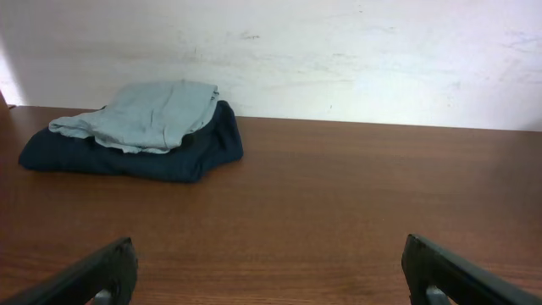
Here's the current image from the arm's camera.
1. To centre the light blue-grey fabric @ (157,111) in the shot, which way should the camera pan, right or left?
left
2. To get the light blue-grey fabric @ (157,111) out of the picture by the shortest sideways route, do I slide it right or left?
left
